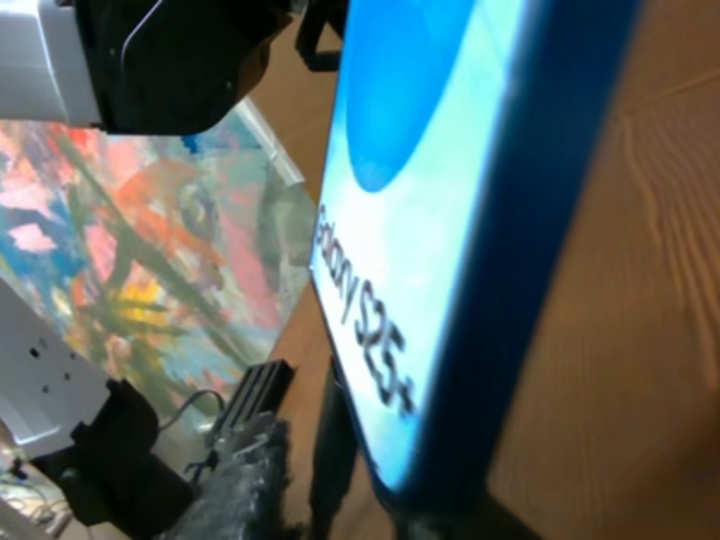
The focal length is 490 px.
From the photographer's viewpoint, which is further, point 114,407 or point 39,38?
point 114,407

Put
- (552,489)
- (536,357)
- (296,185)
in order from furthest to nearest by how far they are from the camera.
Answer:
(296,185), (536,357), (552,489)

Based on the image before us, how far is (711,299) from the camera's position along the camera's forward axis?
1.202ft

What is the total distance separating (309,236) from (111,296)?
63.6cm

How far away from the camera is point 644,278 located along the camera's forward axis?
41.4cm

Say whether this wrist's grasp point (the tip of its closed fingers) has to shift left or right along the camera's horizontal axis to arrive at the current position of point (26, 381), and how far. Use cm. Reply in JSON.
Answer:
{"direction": "left", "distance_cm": 22.8}

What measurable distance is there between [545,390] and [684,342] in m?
0.096

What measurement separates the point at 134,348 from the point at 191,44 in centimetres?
132.6

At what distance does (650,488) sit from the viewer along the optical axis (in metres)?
0.288

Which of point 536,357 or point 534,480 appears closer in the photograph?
point 534,480

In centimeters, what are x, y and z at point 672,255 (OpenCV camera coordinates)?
(25.5, -1.2, 41.9)

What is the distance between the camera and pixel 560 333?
413 millimetres

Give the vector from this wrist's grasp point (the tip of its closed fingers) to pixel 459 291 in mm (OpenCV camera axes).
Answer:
(17, -32, -49)

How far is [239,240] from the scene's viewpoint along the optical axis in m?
0.987

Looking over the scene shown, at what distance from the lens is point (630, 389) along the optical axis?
0.342m

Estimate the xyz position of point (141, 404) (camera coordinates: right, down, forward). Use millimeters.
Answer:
(-186, 114, 399)

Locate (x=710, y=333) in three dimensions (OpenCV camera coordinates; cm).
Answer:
(23.5, 4.3, 34.6)

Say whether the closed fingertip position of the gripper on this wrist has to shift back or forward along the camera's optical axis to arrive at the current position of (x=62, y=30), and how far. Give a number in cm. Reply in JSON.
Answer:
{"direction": "forward", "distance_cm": 8.4}

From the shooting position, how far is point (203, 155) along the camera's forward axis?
88.9cm

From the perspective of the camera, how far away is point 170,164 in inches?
36.29

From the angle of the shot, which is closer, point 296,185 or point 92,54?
point 92,54

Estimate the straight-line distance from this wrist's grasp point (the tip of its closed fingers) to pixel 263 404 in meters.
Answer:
0.457

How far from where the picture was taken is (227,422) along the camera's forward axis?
51.8 cm

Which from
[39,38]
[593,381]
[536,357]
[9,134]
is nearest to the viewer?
[39,38]

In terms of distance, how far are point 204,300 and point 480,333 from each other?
1.146 metres

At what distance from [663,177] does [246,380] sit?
49.8 centimetres

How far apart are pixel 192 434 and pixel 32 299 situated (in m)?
1.144
